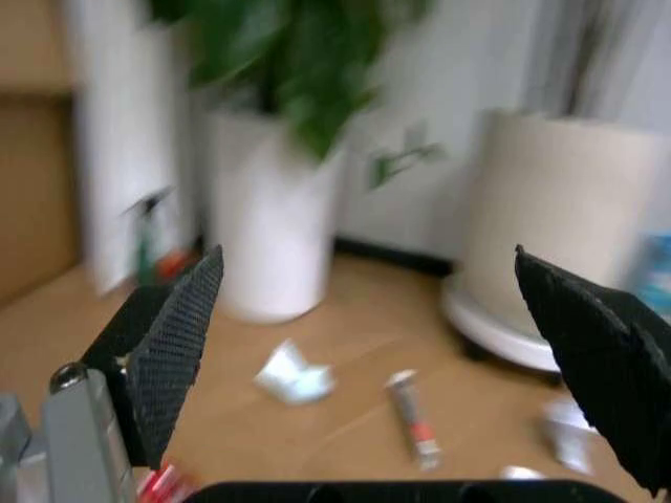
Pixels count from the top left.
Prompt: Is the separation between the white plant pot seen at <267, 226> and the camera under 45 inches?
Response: Yes.

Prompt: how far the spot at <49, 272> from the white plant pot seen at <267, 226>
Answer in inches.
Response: Roughly 25 inches.

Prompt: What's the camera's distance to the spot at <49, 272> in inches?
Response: Roughly 37 inches.

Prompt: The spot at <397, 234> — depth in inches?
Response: Roughly 54 inches.

